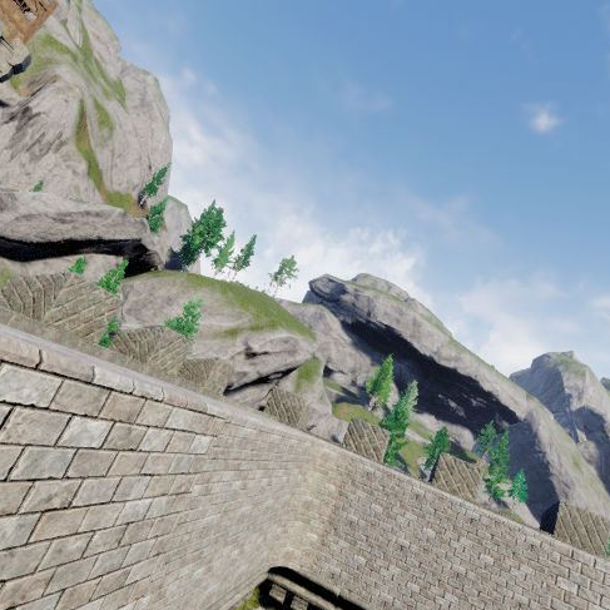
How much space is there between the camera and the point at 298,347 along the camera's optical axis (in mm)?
55441

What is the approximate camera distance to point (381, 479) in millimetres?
8639

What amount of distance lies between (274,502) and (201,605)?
202 centimetres

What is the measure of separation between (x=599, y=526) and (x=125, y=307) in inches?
1753

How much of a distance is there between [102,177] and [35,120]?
37.1 ft

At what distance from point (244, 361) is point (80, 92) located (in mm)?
50163

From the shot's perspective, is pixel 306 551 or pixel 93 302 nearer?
pixel 93 302

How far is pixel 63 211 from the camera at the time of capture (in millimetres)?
40579

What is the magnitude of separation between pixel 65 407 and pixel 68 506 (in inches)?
28.9

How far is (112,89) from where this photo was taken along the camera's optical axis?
80.8 m

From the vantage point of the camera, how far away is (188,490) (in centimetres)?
399

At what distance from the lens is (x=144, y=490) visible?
3.31 metres

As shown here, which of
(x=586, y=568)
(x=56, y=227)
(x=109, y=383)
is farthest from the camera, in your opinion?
(x=56, y=227)

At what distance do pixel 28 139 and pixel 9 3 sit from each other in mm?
28261

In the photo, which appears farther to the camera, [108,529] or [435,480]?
[435,480]

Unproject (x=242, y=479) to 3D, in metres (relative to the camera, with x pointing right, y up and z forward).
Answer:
(-0.79, -2.25, 5.25)

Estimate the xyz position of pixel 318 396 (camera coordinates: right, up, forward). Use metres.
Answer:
(2.36, -14.51, 63.65)

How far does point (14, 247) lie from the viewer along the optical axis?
39.8m

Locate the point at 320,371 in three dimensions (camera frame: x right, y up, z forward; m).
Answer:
(2.86, -11.82, 71.36)

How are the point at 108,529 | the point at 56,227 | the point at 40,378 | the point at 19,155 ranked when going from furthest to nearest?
the point at 19,155 → the point at 56,227 → the point at 108,529 → the point at 40,378

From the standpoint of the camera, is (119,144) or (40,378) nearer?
(40,378)

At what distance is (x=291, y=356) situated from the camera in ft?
178

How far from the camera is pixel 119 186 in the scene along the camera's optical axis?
70695 millimetres
